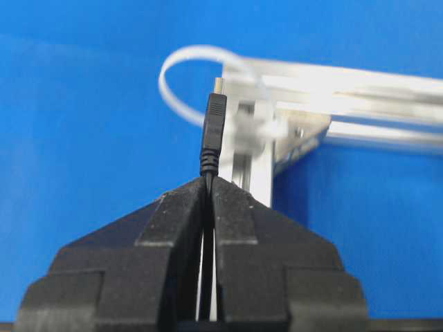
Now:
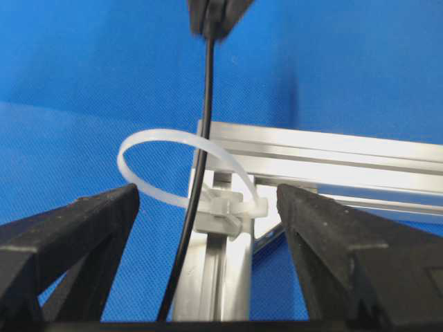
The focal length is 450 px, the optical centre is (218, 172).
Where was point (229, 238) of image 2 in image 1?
[253, 157]
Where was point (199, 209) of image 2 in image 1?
[227, 132]
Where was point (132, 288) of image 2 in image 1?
hidden
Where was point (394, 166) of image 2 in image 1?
[400, 99]
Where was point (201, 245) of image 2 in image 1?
[229, 162]
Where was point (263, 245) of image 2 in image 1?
[282, 168]
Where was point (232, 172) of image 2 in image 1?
[255, 103]
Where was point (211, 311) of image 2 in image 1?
hidden
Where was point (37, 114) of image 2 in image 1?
[74, 59]
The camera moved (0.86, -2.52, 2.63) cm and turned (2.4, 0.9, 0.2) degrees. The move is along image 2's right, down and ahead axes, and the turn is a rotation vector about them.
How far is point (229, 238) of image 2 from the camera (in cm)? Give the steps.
Match in image 1: (253, 157)
Lens distortion: small
Without the rotation = (253, 157) rotated by (-2.4, -0.9, -0.2) degrees = (246, 176)
Shift in y = 176 - 238 = -62 px
Pixels from centre = 176 - 172 = 4 px
Depth = (focal length * move down - pixels from centre * move ahead) / shift = (450 * (-2.52) - 4 * 2.63) / (-62) = (-1134 - 10.52) / (-62) = -1144.52 / (-62) = 18.5 cm
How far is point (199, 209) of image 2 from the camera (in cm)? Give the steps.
Match in image 1: (227, 132)
Lens distortion: small
Without the rotation = (227, 132) rotated by (-2.4, -0.9, -0.2) degrees = (220, 151)
Shift in y = 151 - 209 = -58 px
Pixels from centre = 151 - 172 = -21 px
Depth = (focal length * move down - pixels from centre * move ahead) / shift = (450 * (-2.52) - (-21) * 2.63) / (-58) = (-1134 - (-55.23)) / (-58) = -1078.77 / (-58) = 18.6 cm
